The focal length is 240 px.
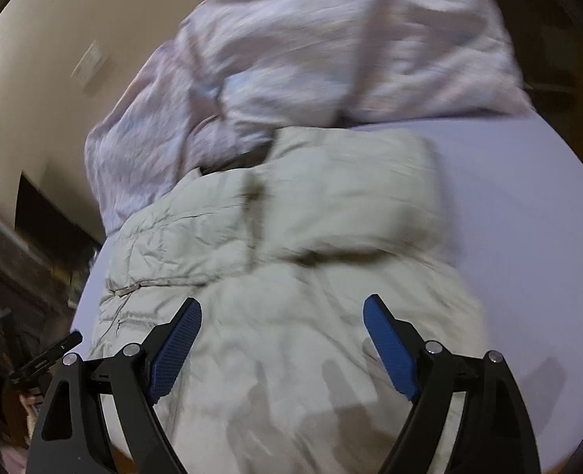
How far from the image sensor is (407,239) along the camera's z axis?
0.183 m

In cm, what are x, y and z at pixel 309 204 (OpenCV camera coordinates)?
(1.7, -3.0, 22.4)

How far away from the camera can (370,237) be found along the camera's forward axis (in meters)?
0.181

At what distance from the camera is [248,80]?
0.358 meters

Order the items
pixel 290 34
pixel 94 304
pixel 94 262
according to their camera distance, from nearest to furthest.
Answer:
pixel 290 34
pixel 94 304
pixel 94 262

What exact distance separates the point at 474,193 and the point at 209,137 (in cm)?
46.3

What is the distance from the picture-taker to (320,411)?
0.461ft

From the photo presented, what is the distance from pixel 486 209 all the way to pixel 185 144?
20.75 inches

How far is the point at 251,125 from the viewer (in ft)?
1.295

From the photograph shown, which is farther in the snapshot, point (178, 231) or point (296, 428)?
point (178, 231)

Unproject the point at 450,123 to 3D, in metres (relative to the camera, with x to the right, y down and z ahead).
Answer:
(0.256, -0.180, 0.291)

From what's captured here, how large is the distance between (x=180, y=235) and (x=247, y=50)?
0.332 metres

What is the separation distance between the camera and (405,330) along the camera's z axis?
0.270 feet

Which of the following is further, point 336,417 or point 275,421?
point 275,421

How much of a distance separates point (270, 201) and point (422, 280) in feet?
0.611

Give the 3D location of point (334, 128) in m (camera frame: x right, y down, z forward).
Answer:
(0.070, -0.174, 0.356)

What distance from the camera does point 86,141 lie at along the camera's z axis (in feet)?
1.646

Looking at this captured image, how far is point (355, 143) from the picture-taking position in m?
0.256

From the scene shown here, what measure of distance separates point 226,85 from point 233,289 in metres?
0.378

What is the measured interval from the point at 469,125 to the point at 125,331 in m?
0.588

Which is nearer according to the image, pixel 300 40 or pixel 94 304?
pixel 300 40

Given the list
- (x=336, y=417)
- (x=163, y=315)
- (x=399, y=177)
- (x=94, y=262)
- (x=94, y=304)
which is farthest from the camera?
(x=94, y=262)

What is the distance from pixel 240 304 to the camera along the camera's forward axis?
0.750ft
